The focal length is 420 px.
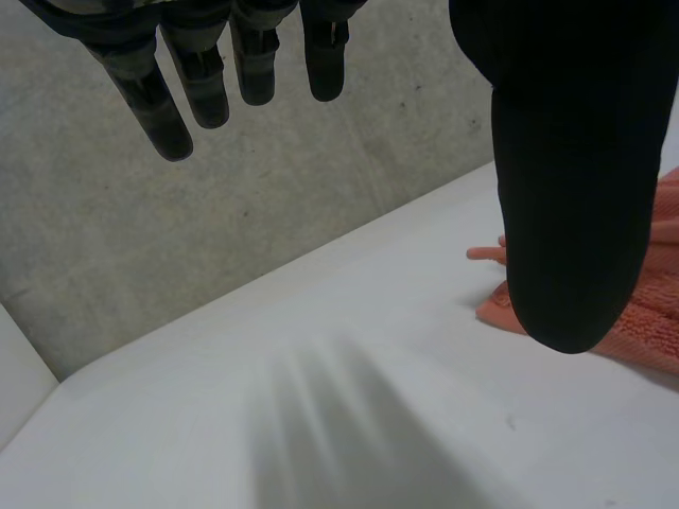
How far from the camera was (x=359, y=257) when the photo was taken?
0.561 metres

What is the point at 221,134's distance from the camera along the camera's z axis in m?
0.618

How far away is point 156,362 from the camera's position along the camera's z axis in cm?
50.9

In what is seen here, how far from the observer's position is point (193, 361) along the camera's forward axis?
464 mm

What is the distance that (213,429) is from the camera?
12.54 inches

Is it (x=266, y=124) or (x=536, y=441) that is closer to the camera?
(x=536, y=441)

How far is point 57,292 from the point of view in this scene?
1.965ft

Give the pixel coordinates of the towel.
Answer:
[660, 319]

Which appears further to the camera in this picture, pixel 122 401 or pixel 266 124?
pixel 266 124

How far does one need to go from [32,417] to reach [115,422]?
0.654 feet

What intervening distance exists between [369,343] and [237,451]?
0.128 metres

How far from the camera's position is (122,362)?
56.4 centimetres

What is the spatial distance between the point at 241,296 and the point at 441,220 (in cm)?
30.8

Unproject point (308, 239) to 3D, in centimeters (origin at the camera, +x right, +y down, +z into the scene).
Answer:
(-5.3, -3.1, 68.0)

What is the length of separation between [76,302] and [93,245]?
0.090 metres

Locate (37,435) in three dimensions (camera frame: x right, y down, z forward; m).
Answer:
(-0.331, 0.194, 0.451)

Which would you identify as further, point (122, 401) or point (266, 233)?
point (266, 233)

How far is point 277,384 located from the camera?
34.2 centimetres
